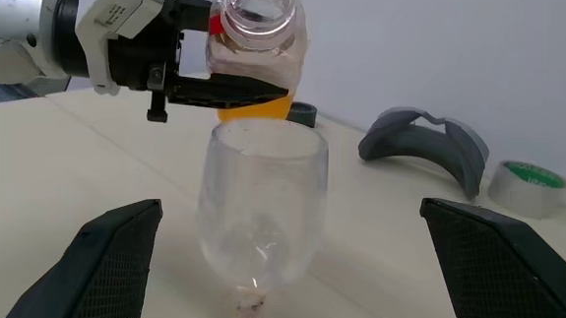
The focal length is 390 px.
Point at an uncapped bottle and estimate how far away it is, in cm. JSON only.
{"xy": [253, 42], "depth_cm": 20.9}
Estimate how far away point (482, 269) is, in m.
0.077
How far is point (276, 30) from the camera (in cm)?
20.6
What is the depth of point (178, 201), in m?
0.431
